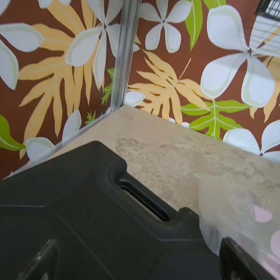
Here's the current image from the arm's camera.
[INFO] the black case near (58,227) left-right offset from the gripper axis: left by 7.4 cm
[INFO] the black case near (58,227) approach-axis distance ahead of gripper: 5.0 cm
